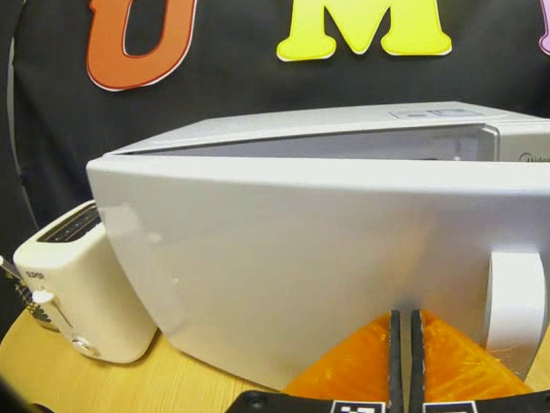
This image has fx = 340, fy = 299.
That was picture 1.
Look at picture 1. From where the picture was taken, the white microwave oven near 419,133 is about 0.206m away.
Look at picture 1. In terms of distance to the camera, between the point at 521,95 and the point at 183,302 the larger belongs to the point at 521,95.
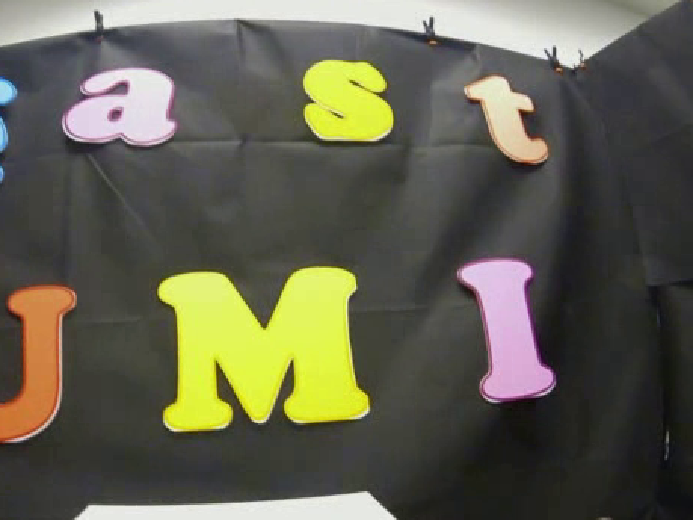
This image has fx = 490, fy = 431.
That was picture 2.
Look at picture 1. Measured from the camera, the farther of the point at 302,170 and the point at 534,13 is the point at 534,13.
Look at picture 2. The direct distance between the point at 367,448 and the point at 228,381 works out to 0.259m.
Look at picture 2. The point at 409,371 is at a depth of 0.792m.
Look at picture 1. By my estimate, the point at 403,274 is 0.130m from the camera.
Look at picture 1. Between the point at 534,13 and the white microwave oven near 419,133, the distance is 0.608m.
